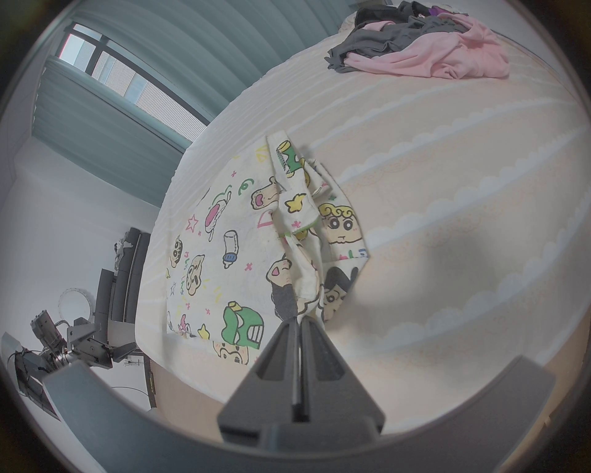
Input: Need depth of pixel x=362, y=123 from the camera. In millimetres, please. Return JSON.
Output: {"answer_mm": 165}
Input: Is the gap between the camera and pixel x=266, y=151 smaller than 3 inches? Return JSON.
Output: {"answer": false}
